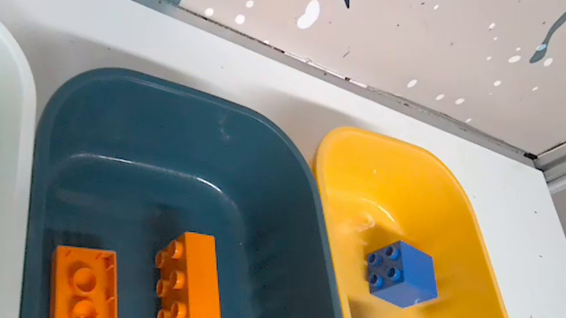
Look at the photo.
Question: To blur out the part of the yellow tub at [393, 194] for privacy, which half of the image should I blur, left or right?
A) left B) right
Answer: B) right

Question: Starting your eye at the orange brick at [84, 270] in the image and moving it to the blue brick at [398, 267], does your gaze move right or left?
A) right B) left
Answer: A) right

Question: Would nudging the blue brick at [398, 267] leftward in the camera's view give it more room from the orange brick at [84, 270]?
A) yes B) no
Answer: B) no

